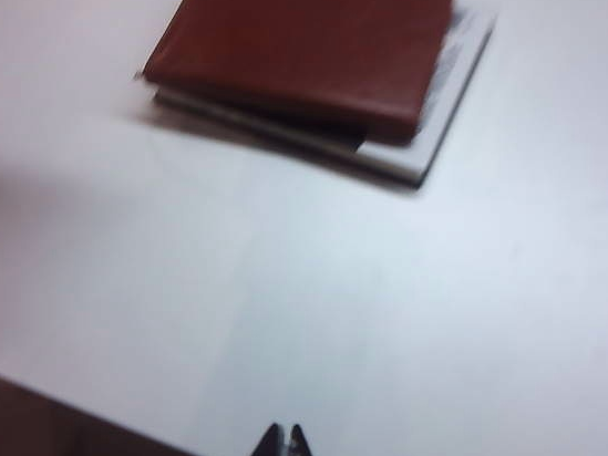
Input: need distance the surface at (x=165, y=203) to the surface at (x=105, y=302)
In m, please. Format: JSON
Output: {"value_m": 0.086}
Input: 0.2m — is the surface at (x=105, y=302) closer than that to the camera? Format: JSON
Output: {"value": false}
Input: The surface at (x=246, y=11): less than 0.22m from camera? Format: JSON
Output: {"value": false}
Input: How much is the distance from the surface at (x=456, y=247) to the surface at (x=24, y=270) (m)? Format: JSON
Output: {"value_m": 0.318}
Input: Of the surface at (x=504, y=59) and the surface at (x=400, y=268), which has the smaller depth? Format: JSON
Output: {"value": "surface at (x=400, y=268)"}
